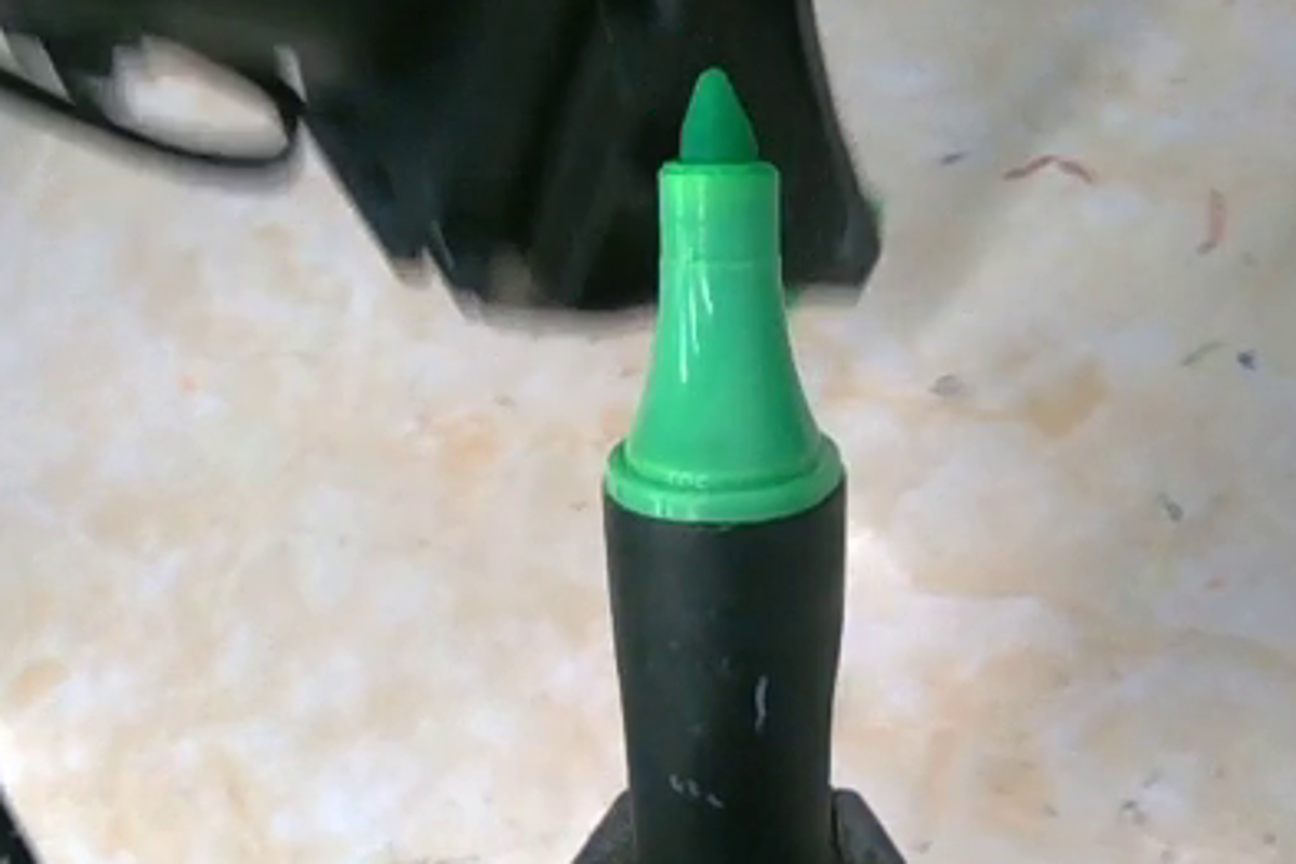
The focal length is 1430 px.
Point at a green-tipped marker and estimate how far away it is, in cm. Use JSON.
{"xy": [723, 483], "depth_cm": 9.1}
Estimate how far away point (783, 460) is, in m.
0.09
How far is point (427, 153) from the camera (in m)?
0.18
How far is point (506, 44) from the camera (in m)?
0.17
